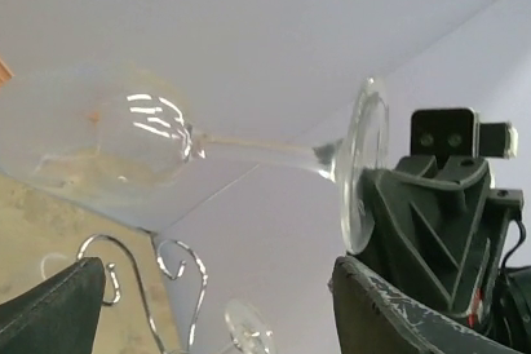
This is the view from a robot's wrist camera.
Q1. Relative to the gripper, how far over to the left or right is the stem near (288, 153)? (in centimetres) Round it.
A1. Right 3 centimetres.

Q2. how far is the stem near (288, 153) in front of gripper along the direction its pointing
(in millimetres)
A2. 69 millimetres.

